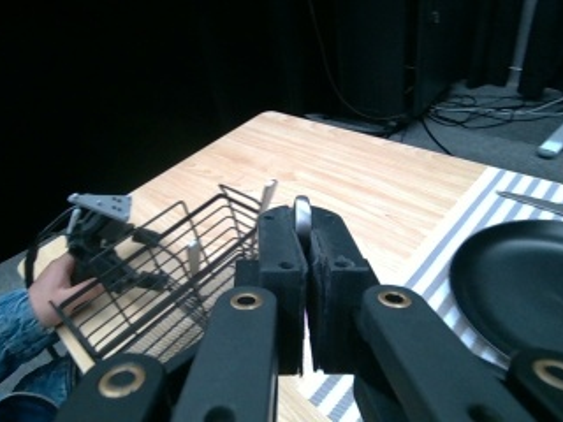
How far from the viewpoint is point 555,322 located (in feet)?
1.254

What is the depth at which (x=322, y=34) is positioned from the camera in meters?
1.744

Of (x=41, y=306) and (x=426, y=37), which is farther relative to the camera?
(x=426, y=37)

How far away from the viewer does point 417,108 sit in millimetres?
1848

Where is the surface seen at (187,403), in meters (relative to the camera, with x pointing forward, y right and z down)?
(0.047, -0.012, 0.024)

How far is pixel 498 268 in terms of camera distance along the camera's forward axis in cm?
43.8

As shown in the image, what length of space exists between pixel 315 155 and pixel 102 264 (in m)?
0.408

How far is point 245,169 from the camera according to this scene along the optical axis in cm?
70.3

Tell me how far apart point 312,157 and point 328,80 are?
4.281ft

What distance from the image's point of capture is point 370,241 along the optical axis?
0.514m

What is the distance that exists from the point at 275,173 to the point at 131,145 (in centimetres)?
110.9

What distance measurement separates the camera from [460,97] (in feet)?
6.900

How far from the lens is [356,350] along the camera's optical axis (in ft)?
0.252

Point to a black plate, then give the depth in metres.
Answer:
[560, 291], 0.407 metres

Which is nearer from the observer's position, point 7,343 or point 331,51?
point 7,343

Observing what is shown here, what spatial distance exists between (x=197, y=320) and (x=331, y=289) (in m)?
0.405

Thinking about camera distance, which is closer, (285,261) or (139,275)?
(285,261)

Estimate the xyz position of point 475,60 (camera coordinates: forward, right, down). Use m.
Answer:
(2.055, 1.026, -0.796)

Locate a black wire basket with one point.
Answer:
(157, 264)
